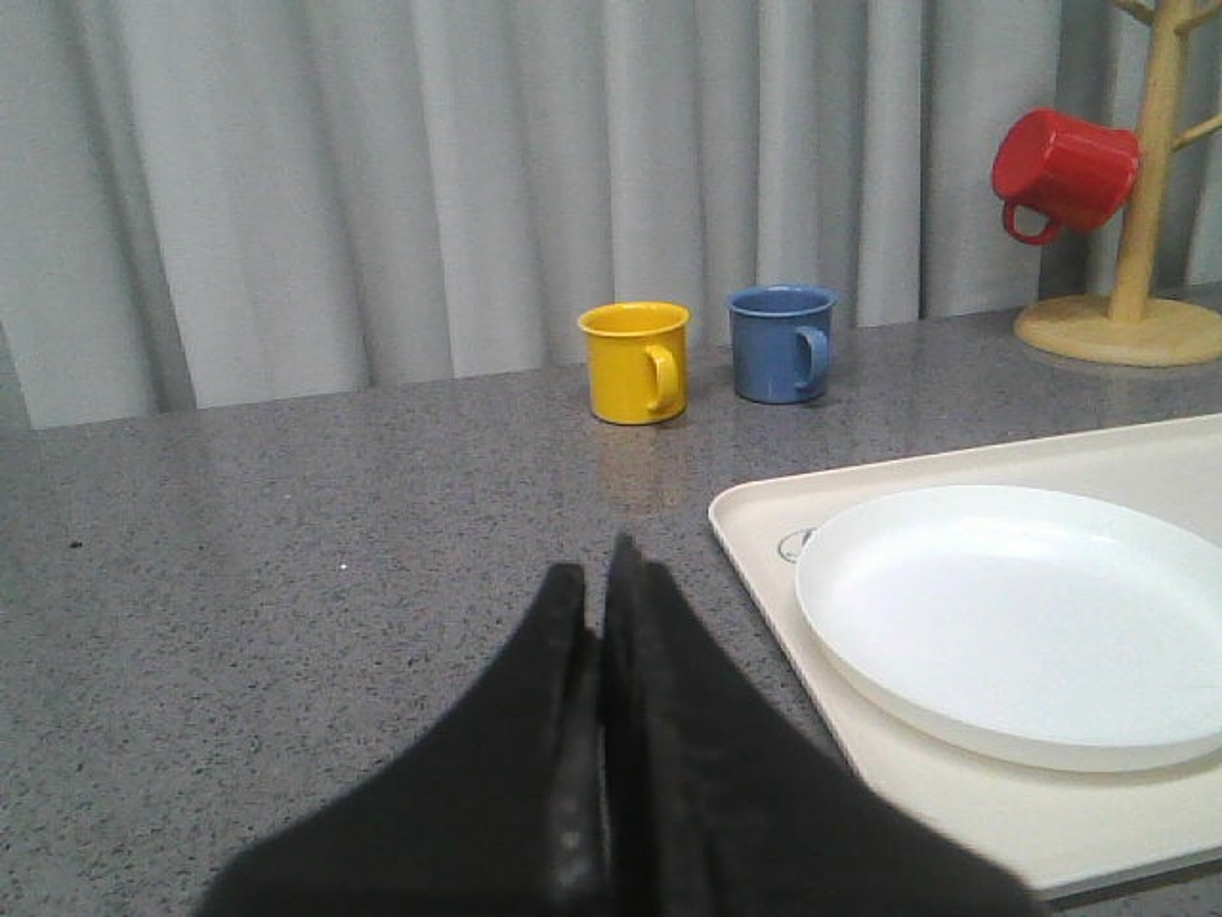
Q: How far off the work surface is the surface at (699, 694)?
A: It's 7.4 inches up.
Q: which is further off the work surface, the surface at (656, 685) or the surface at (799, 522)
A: It's the surface at (656, 685).
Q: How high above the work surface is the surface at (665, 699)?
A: Its height is 7.4 inches.
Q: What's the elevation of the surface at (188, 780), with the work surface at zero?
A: It's 0.0 inches up.
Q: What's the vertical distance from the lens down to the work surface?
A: It's 9.6 inches up.
